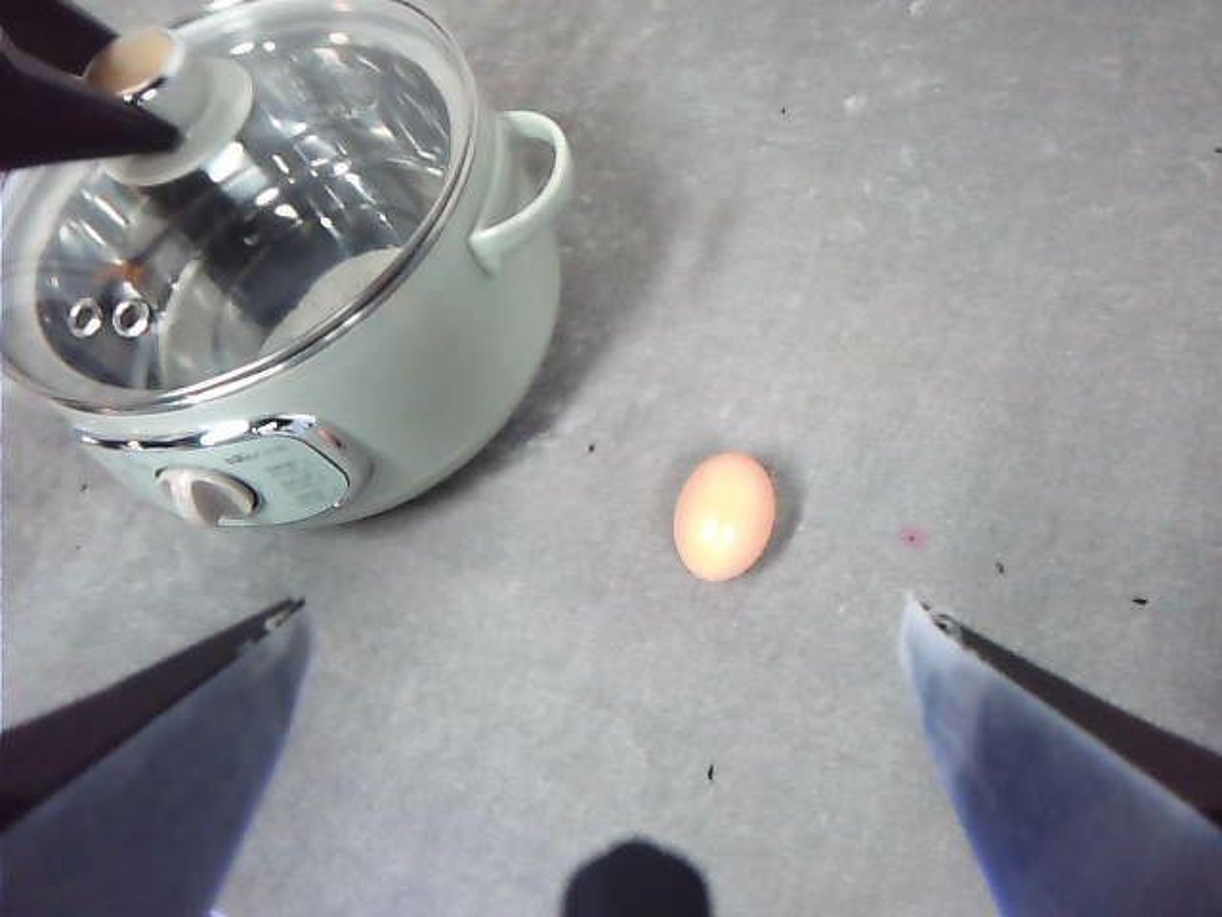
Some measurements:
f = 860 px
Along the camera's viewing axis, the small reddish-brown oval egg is 36.4 centimetres out.
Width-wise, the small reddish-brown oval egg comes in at 4.5 centimetres.
